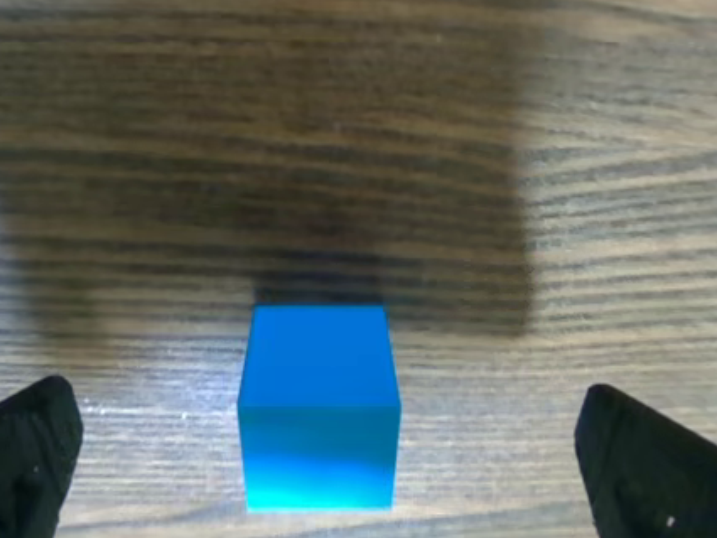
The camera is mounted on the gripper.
For the blue cube, is its width over 5 cm? Yes or no?

No

Check the length of the blue cube. I need it in cm. Round it.

4

